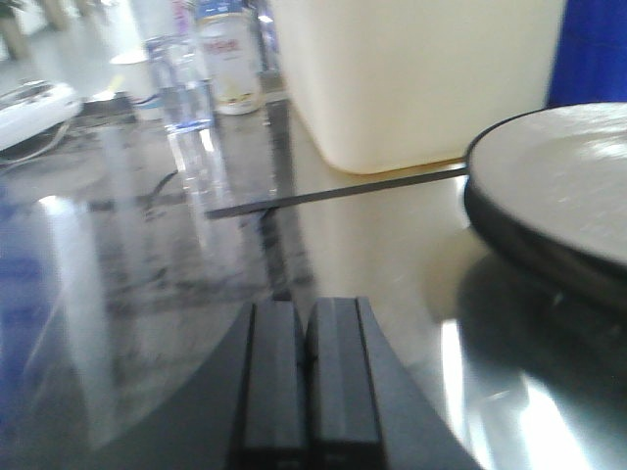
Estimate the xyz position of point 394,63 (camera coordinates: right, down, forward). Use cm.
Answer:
(7.8, -12.1, 39.3)

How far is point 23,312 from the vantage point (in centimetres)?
32.8

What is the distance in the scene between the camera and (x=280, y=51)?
0.61 m

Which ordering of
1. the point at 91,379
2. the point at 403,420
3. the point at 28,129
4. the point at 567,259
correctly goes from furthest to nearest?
the point at 28,129
the point at 91,379
the point at 567,259
the point at 403,420

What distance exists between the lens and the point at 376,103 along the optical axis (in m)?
0.41

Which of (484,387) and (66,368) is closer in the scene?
(484,387)

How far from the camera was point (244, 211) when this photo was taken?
1.356ft

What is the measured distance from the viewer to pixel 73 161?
1.829 ft

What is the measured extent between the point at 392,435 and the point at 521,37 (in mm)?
415

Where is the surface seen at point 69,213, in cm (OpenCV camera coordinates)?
(-20.7, 0.0, 44.4)

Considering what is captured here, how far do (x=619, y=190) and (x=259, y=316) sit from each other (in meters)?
0.27

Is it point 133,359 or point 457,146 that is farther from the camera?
point 457,146

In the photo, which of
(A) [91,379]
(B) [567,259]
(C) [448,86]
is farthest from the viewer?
(C) [448,86]

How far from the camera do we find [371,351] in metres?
0.09

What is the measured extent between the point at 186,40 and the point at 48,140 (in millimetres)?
212

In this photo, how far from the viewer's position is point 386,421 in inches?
2.87

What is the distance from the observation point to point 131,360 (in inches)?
11.00

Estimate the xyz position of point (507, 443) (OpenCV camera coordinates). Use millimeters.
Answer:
(90, 98, 209)

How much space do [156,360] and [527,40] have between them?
1.237ft

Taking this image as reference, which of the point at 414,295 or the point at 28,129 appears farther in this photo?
the point at 28,129

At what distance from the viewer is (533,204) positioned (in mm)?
270

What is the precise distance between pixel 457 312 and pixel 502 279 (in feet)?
0.14

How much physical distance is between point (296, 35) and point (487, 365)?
343 mm
